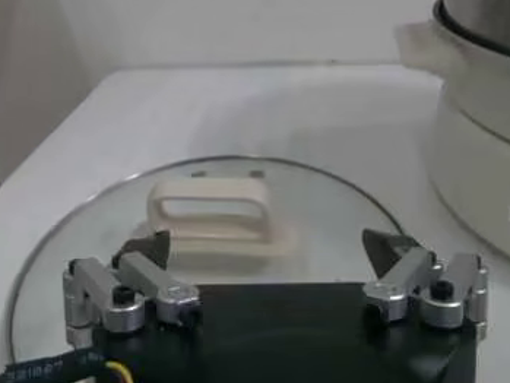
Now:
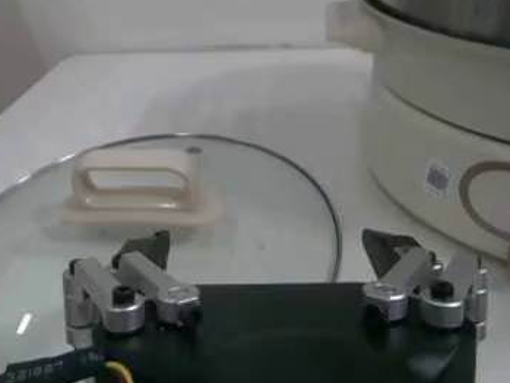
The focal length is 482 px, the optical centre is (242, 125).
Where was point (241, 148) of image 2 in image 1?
[303, 171]
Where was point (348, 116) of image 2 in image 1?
[407, 137]
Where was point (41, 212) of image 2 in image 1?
[107, 237]
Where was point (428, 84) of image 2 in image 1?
out of view
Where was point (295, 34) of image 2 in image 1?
[343, 50]
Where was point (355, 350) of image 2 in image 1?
on the gripper
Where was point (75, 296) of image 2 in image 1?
on the gripper
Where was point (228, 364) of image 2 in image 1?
on the gripper
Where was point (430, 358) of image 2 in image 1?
on the gripper
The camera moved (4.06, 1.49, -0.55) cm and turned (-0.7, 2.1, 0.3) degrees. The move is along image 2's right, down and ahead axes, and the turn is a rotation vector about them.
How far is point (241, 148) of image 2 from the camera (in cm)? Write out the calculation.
Same point in image 1: (303, 171)
Lens distortion: small
With the camera's turn undone = (303, 171) rotated by (0.7, -2.1, -0.3) degrees = (285, 165)
Parallax in x = 285 − 241 = 44 px
Pixels from centre = 285 − 242 = 43 px
Depth = (focal length × move right − pixels from centre × move ahead) ÷ parallax = (482 × 4.06 − 43 × (-0.55)) ÷ 44 = (1956.92 − (-23.65)) ÷ 44 = 1980.57 ÷ 44 = 45.0 cm
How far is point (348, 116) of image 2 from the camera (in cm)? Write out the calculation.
Same point in image 1: (407, 137)
Lens distortion: small
With the camera's turn undone = (407, 137) rotated by (0.7, -2.1, -0.3) degrees = (388, 130)
Parallax in x = 388 − 348 = 40 px
Pixels from centre = 388 − 242 = 146 px
Depth = (focal length × move right − pixels from centre × move ahead) ÷ parallax = (482 × 4.06 − 146 × (-0.55)) ÷ 40 = (1956.92 − (-80.3)) ÷ 40 = 2037.22 ÷ 40 = 50.9 cm
